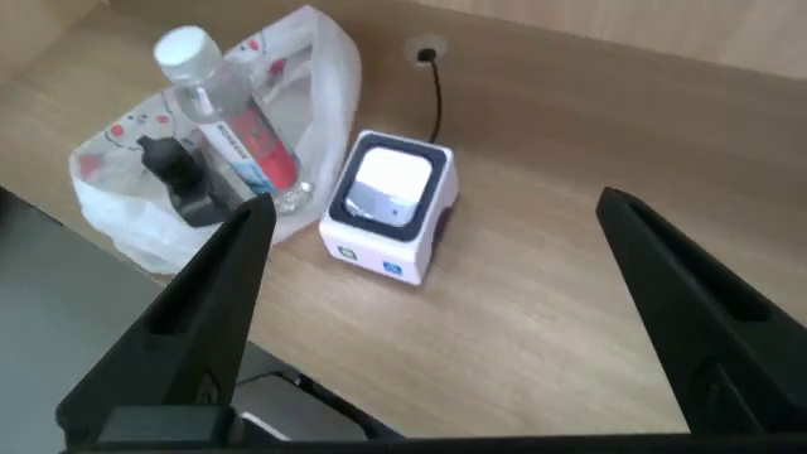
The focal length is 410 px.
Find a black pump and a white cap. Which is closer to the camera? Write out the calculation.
Black pump: pixel (183, 183), depth ~ 34.1 cm
White cap: pixel (187, 52), depth ~ 27.7 cm
Depths: 27.7 < 34.1
Answer: white cap
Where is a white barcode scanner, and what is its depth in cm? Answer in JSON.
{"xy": [383, 201], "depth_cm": 36.0}
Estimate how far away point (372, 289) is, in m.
0.385
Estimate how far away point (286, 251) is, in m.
0.416
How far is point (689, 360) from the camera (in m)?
0.083
